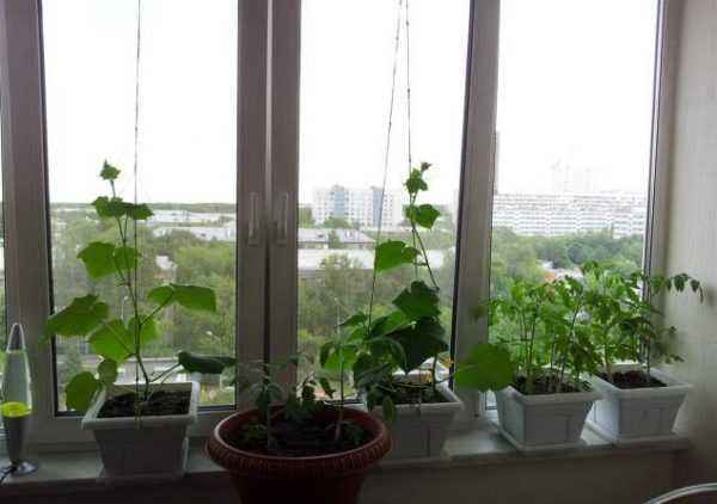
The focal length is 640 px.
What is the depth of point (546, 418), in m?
1.835
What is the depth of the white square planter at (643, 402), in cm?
190.8
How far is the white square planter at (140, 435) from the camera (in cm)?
159.8
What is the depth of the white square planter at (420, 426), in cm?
174.0
